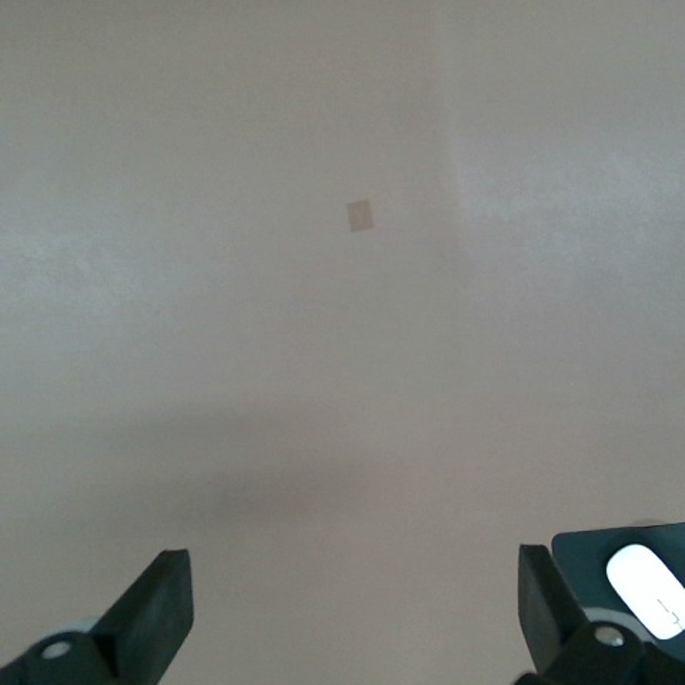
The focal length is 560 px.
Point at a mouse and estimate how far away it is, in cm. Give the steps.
Pixel: (642, 581)
Edge pixels: (619, 551), (682, 630)
Size in the image = √((682 − 619)² + (630 − 551)²) = 101 px
Real size ≈ 10.9 cm
Distance from the camera = focal length × real size ÷ size in the image = 560 × 10.9 ÷ 101 = 60.4 cm
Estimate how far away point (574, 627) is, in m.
0.11
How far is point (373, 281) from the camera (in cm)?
57.3
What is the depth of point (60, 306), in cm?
58.1
